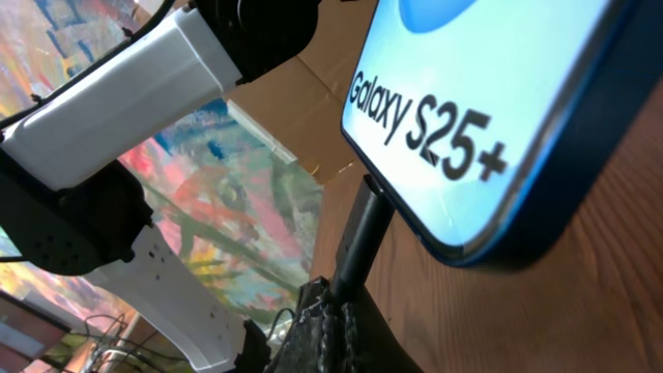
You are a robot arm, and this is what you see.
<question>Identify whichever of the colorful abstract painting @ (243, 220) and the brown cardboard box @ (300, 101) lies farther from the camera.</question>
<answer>The colorful abstract painting.</answer>
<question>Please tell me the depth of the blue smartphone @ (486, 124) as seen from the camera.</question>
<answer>4.4 cm.</answer>
